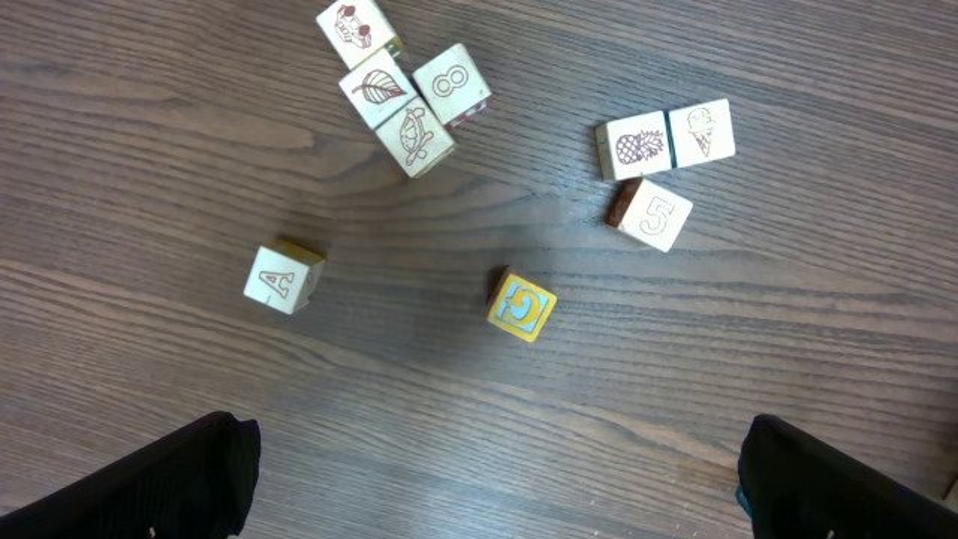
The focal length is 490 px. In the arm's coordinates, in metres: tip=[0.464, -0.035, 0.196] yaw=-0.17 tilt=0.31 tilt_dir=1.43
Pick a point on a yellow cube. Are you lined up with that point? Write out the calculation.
Yellow cube: pixel (524, 301)
Going straight down, the gripper lands at: (482, 277)
Offset right in the image ≈ 0.024 m
Offset up in the image ≈ -0.007 m
Image right, in the arm's axes = (cos(yaw), sin(yaw)) = (cos(-0.17), sin(-0.17)) = (0.986, -0.169)
Image up, in the arm's axes = (-sin(yaw), cos(yaw)) = (0.169, 0.986)
Move = offset right × image right + offset up × image up = 0.024 × (0.986, -0.169) + (-0.007) × (0.169, 0.986) = (0.022, -0.011) m
New position = tip + move = (0.464, -0.035) + (0.022, -0.011) = (0.486, -0.046) m
Length of the move = √(0.022² + (-0.011)²) = 0.025 m
Lined up (within 0.02 m)? 0.025 ≥ 0.02, so no
